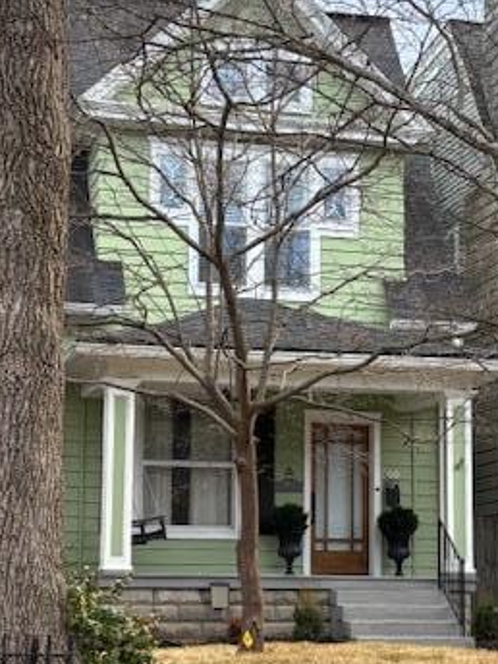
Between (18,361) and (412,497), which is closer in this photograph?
(18,361)

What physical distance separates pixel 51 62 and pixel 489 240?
1281 centimetres

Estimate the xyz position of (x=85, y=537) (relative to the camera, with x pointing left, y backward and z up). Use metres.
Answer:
(2.06, -17.98, -2.60)

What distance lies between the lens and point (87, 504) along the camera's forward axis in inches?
711

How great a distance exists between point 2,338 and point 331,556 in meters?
11.1

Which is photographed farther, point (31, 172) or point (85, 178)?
point (85, 178)

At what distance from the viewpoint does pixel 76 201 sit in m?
17.2

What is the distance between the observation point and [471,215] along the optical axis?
68.5 feet

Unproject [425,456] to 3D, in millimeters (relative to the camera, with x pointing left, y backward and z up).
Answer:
(-2387, -19113, -1680)

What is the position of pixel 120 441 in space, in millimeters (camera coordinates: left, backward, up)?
(1526, -16989, -1299)

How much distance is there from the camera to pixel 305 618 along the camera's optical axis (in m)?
16.0

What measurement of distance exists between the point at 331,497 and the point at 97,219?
6.97 meters

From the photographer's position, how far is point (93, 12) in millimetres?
11830

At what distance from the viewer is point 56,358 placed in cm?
863

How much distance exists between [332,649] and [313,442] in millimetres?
7115

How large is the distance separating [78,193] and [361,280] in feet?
12.6

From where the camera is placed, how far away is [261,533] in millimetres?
18316

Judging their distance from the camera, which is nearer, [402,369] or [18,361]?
[18,361]

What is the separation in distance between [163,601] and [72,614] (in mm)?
7073

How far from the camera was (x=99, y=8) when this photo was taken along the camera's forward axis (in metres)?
12.4

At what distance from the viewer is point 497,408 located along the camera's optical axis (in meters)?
21.2
